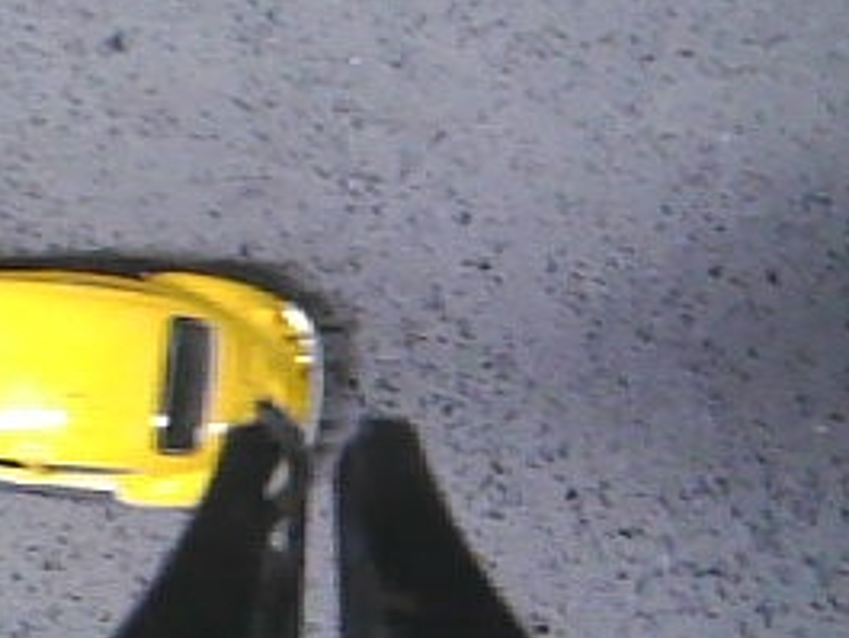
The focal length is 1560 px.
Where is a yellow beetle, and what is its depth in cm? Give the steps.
Location: (59, 379)
Edge pixels: (45, 486), (63, 269)
Size in pixels = √((63 − 45)² + (486 − 269)²) = 218 px
Actual size ≈ 4.4 cm
Depth = focal length × actual size / size in pixels = 1560 × 4.4 / 218 = 31.5 cm
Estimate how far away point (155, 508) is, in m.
0.330
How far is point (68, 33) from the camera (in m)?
0.360
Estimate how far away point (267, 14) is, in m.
0.356
